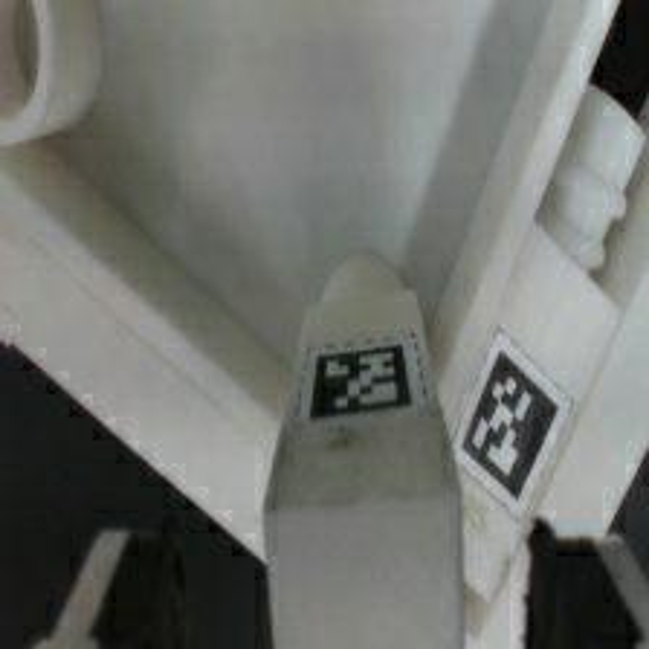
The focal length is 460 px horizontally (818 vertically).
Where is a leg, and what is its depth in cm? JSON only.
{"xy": [363, 493], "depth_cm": 7.0}
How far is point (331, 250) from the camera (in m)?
0.15
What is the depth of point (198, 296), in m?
0.15
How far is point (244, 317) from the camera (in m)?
0.16
